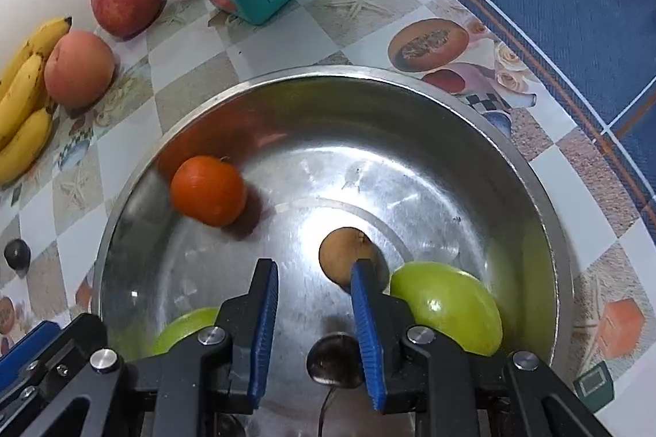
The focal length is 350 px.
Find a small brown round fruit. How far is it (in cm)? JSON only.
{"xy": [342, 246], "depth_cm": 15.4}
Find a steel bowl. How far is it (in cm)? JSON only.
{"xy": [371, 150], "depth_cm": 18.2}
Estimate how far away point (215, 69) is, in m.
0.244
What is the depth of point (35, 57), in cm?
25.7
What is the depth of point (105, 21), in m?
0.276
